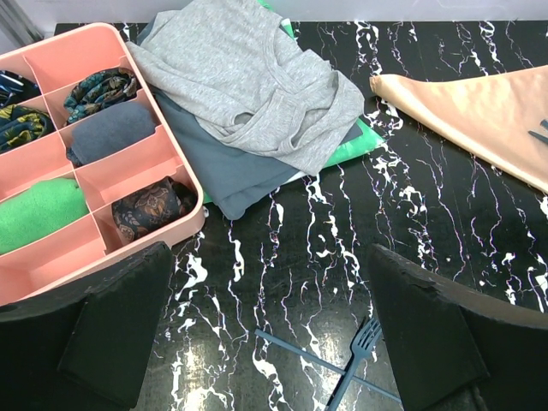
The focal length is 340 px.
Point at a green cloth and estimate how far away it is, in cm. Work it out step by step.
Location: (54, 203)
Endpoints: (25, 191), (47, 234)
Size in pixels = sqrt((47 - 25)^2 + (234 - 191)^2) = 48 px
True size ≈ 5.1 cm
Depth = focal length * true size / size in pixels = 340 * 5.1 / 48 = 36.1 cm
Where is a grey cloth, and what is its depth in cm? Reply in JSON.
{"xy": [267, 98], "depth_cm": 43.7}
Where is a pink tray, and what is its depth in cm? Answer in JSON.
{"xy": [84, 247], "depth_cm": 41.0}
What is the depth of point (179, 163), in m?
0.438
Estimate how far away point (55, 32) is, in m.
0.538
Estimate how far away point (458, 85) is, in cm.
52.1
